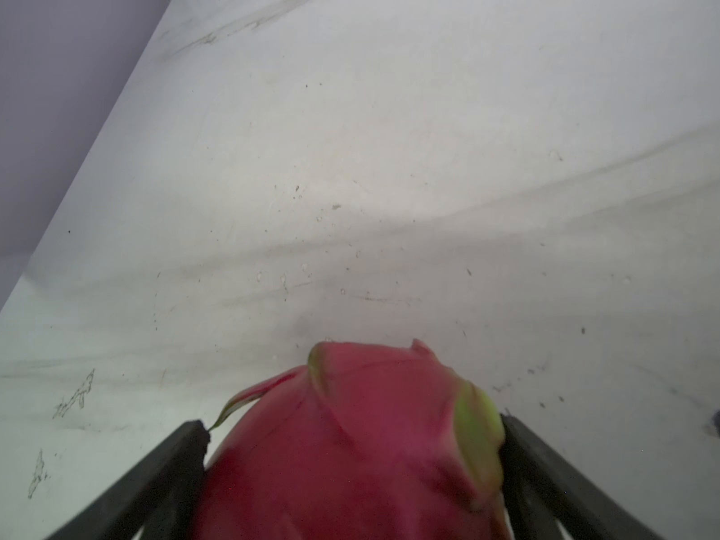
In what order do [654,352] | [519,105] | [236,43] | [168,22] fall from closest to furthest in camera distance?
1. [654,352]
2. [519,105]
3. [236,43]
4. [168,22]

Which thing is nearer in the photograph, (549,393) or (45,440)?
(549,393)

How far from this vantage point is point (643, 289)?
5.09 inches

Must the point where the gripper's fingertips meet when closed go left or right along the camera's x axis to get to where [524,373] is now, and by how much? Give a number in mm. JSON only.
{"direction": "right", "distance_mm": 75}

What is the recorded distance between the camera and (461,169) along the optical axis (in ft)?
0.553

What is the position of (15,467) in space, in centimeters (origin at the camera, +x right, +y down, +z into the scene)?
(-26.6, 14.2, 22.2)

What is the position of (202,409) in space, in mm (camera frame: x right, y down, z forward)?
(-96, 80, 182)

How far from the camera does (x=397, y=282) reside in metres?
0.163

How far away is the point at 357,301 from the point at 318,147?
10.8cm

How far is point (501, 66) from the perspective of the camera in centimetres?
18.1

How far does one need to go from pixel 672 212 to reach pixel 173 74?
16.54 inches

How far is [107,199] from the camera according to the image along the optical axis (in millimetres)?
289

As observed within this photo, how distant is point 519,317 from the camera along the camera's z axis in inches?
5.55

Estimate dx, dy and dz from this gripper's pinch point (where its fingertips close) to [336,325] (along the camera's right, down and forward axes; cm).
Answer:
(-0.9, -2.1, 7.1)

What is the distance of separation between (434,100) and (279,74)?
14.1cm

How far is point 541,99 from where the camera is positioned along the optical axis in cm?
16.6

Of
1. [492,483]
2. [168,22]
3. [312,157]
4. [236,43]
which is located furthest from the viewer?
[168,22]

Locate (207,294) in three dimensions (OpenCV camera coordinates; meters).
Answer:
(-0.105, 0.016, 0.204)

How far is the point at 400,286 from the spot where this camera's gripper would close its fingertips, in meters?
0.081

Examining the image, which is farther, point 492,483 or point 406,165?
point 406,165

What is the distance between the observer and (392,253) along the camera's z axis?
6.59 inches

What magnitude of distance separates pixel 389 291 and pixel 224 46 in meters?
0.301

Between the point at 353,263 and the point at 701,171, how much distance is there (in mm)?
157

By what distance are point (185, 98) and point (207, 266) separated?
0.189 metres

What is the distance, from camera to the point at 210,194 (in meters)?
0.234

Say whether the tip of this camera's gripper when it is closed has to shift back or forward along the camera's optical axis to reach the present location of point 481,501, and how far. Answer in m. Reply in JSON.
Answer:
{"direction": "back", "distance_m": 0.023}

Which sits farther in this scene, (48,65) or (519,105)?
(48,65)
